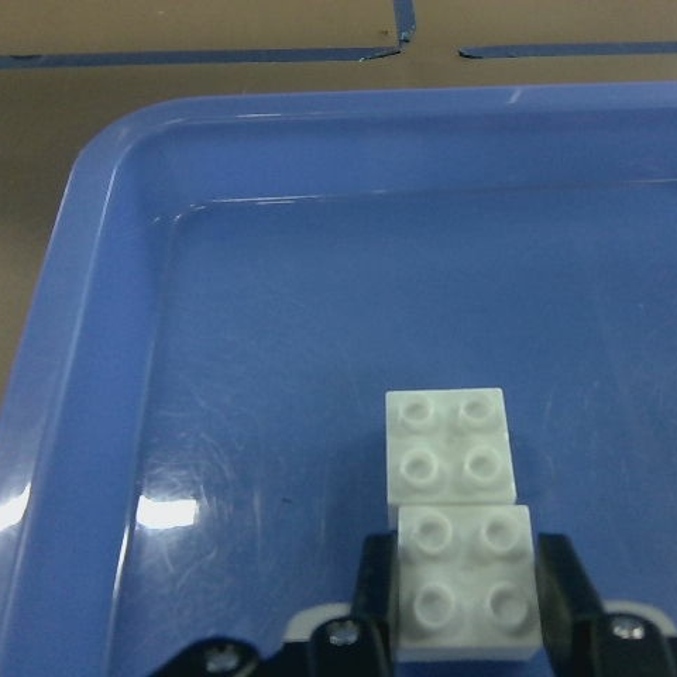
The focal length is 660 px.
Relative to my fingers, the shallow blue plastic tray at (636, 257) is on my right.
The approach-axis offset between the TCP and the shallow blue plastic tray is 0.085 meters.
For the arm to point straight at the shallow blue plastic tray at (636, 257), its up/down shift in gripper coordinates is 0.078 meters up.
